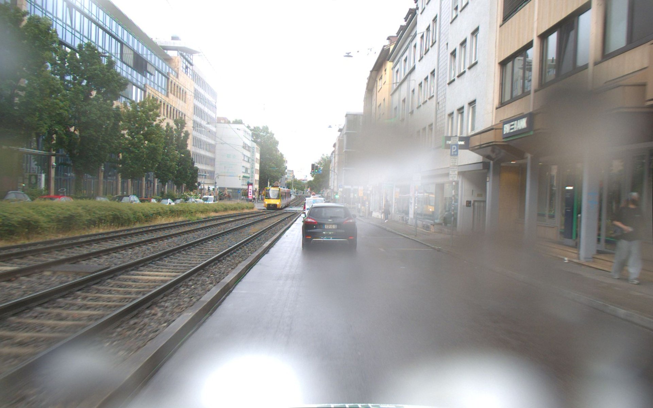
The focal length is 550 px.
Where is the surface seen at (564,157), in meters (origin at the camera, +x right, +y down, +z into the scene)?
(7.17, -1.26, 16.90)

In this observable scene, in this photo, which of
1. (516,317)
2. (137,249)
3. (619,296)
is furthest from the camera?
(137,249)

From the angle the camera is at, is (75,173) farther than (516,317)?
Yes

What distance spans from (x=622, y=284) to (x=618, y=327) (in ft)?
10.8

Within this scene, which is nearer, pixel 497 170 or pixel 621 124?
pixel 621 124

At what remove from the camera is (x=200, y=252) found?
54.5 feet

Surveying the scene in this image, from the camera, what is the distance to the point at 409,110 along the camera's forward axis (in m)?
39.4

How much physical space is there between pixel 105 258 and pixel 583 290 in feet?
35.7

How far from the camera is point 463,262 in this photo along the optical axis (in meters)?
15.0

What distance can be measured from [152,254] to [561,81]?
39.5 feet

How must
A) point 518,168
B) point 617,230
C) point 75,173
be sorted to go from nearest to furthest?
point 617,230, point 518,168, point 75,173

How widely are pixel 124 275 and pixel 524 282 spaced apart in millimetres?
7990

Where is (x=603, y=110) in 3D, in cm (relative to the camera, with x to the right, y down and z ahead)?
(538, -170, 1087)

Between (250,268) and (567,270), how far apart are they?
7.00 m

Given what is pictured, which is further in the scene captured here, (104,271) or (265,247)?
(265,247)

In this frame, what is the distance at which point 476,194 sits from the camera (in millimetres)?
24211

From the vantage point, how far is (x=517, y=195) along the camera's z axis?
20469 mm

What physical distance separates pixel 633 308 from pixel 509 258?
688 cm

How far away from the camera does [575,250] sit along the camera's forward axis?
47.1 feet

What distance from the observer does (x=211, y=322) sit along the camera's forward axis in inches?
272

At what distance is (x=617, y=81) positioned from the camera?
37.6ft

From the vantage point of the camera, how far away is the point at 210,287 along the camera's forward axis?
9.25 metres

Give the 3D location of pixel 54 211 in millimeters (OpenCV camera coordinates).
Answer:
(-9054, 330, 17907)
